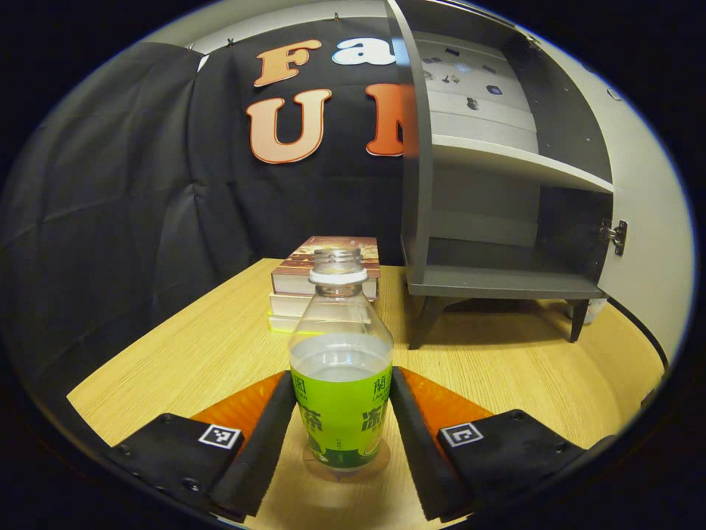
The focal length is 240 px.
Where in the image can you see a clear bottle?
(340, 368)

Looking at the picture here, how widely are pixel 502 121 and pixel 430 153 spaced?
1.395 feet

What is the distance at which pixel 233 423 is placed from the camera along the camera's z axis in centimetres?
7.2

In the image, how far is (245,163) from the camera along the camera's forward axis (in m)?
0.73

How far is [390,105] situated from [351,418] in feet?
2.59

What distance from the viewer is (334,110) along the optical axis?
0.60 meters

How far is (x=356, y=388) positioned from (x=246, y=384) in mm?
250

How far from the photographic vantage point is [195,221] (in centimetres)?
75.7

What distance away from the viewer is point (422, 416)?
0.08 meters

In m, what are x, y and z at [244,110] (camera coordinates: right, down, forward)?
(-0.403, -0.674, 0.644)

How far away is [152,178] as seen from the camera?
54.2 centimetres

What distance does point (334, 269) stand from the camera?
12.1cm

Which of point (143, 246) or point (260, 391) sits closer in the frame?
point (260, 391)

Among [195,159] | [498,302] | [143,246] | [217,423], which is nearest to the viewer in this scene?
[217,423]

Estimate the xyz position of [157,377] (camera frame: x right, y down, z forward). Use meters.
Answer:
(-0.302, 0.199, 0.229)

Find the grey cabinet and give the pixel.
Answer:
(504,213)

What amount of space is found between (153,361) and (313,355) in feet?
1.23

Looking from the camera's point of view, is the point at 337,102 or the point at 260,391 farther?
the point at 337,102

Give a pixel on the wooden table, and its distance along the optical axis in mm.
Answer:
(180, 368), 265 mm

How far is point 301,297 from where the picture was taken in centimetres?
37.9
